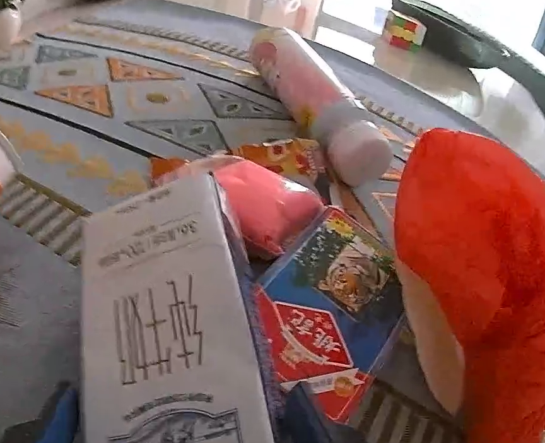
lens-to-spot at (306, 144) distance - 23 cm
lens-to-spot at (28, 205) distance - 18 cm
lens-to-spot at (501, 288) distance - 12 cm
